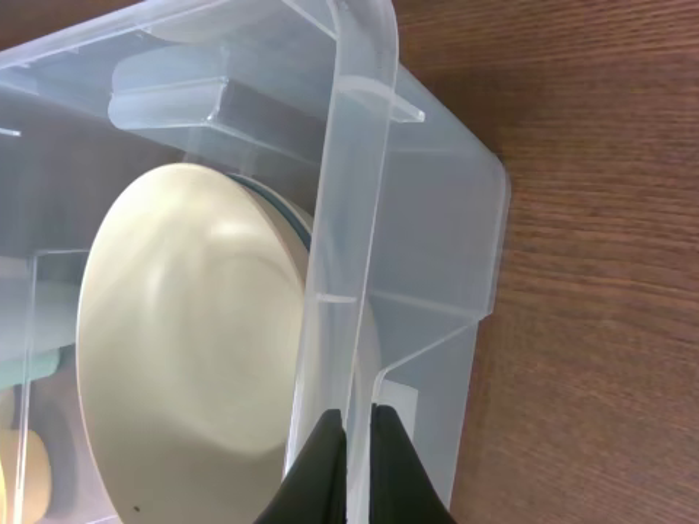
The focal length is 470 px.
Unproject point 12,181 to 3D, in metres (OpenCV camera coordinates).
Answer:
(-0.192, -0.046, 0.266)

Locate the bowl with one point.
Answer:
(192,320)

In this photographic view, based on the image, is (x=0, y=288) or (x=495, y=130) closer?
(x=495, y=130)

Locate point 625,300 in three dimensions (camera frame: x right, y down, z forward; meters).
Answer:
(0.107, 0.015, 0.183)

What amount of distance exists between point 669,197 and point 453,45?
117 mm

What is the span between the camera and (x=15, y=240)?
0.270 metres

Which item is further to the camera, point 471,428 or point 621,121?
point 471,428

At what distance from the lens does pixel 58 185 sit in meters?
0.277

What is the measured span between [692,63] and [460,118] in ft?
0.294

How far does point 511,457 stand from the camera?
20.8 cm

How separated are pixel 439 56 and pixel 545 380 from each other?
159 millimetres

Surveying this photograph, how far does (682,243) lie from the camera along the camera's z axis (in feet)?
0.563

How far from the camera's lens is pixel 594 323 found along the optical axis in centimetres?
18.9

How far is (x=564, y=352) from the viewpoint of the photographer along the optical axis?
195 mm

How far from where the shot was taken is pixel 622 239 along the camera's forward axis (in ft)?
0.601

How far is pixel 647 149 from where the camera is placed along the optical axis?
0.178 m

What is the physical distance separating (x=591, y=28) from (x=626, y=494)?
0.185 metres

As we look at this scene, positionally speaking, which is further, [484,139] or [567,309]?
[484,139]
